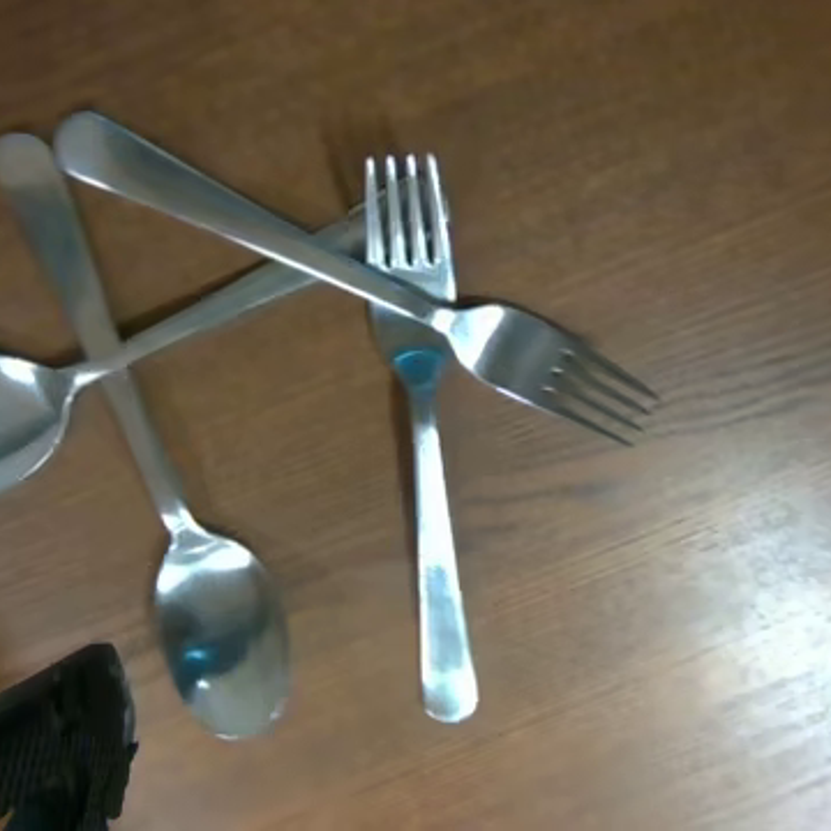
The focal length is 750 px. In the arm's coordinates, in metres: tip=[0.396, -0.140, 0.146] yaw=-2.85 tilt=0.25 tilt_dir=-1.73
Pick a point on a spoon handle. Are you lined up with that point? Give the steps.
Spoon handle: pixel (21, 160)
Where the gripper would land: (440, 426)
Offset right in the image ≈ -0.121 m
Offset up in the image ≈ 0.081 m
Image right, in the arm's axes = (cos(yaw), sin(yaw)) = (cos(-2.85), sin(-2.85)) = (-0.958, -0.287)
Image up, in the arm's axes = (-sin(yaw), cos(yaw)) = (0.287, -0.958)
Move = offset right × image right + offset up × image up = -0.121 × (-0.958, -0.287) + 0.081 × (0.287, -0.958) = (0.139, -0.043) m
Target = tip + move = (0.396, -0.140) + (0.139, -0.043) = (0.535, -0.183) m
Distance to move = √(0.139² + (-0.043)²) = 0.145 m
Lined up (within 0.02 m)? 0.145 ≥ 0.02, so no
